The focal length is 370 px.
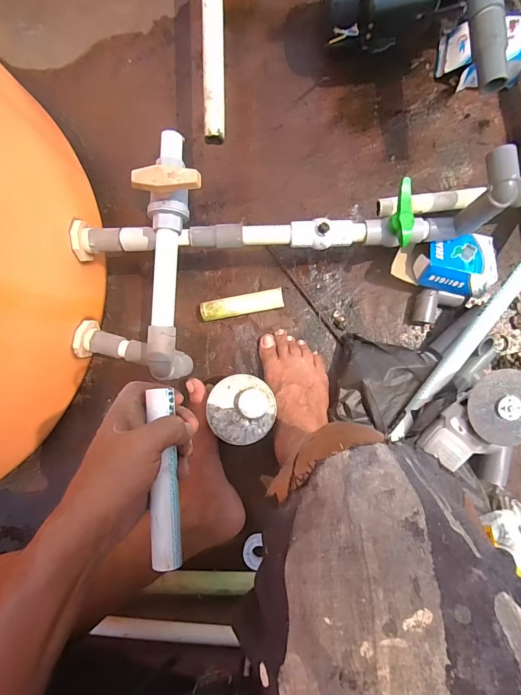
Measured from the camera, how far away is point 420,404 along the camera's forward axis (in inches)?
21.54

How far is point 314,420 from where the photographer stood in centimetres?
55.4

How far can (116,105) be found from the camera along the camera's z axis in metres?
0.672

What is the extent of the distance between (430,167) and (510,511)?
1.816ft

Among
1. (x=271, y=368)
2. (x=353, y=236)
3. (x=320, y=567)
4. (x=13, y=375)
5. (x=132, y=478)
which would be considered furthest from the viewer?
(x=271, y=368)

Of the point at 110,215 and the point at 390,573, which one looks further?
the point at 110,215

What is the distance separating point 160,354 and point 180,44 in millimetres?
584

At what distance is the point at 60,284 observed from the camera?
49.2cm

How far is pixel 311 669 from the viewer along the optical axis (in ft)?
0.405

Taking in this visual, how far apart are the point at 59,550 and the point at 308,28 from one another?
81.9 cm

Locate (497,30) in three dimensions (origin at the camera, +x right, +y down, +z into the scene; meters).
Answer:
(0.285, -0.383, 0.452)

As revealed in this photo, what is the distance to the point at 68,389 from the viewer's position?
586 millimetres

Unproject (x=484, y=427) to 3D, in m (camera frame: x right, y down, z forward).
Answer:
(0.290, 0.104, 0.485)

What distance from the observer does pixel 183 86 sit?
65.9 centimetres

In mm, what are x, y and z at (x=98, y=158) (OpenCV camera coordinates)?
(-287, -334, 662)

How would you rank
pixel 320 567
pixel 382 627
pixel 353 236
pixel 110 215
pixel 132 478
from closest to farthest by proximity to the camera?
pixel 382 627
pixel 320 567
pixel 132 478
pixel 353 236
pixel 110 215

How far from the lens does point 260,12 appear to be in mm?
643

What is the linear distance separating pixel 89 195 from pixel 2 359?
31.7cm

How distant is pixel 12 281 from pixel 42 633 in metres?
0.339

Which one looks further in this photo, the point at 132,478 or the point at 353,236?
the point at 353,236

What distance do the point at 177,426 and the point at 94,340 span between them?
303 mm

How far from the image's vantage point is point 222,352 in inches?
25.18
